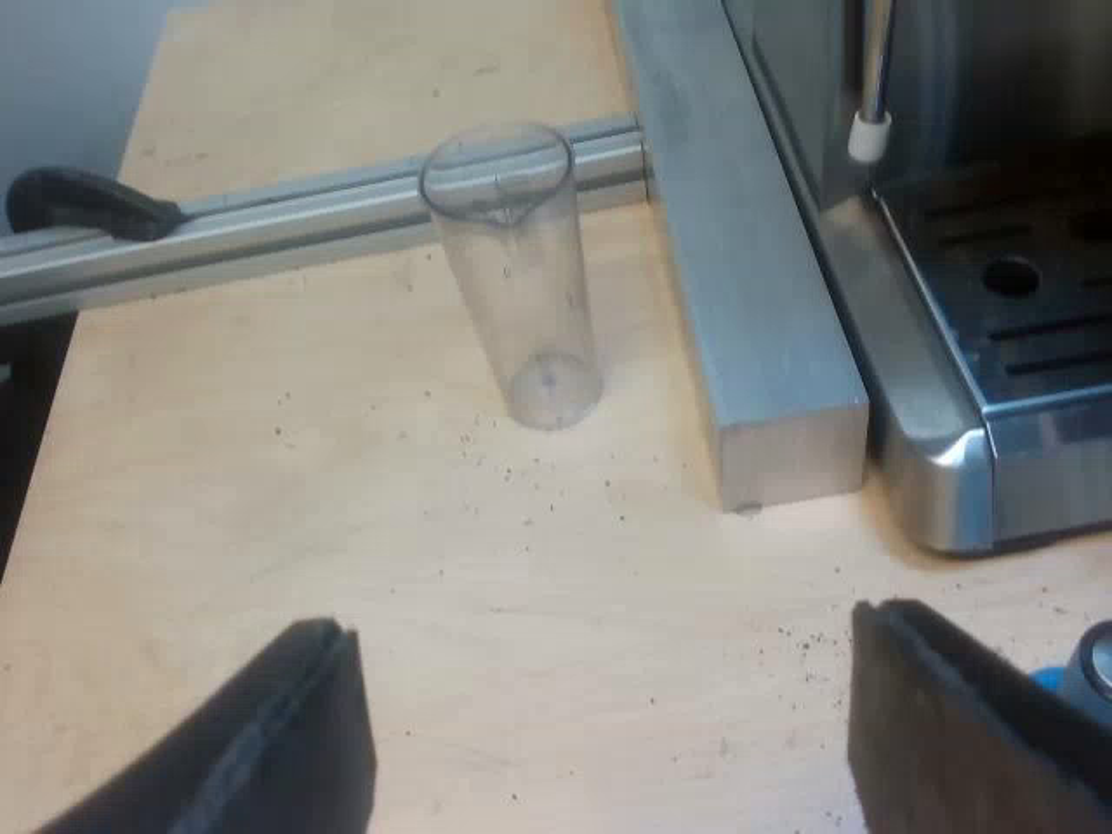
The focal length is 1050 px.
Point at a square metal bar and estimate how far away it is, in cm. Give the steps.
Position in the image: (747, 313)
Edges: (673, 259), (804, 231)
Size in pixels = sqrt((804 - 673)^2 + (259 - 231)^2) = 134 px
Physical size ≈ 5.1 cm
Distance = focal length * physical size / size in pixels = 1050 * 5.1 / 134 = 40.0 cm
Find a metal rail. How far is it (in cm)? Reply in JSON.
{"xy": [261, 226], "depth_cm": 49.6}
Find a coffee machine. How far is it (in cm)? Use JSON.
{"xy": [1008, 296], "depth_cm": 36.6}
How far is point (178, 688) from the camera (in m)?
0.372
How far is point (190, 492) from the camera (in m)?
0.429
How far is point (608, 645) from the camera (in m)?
0.360
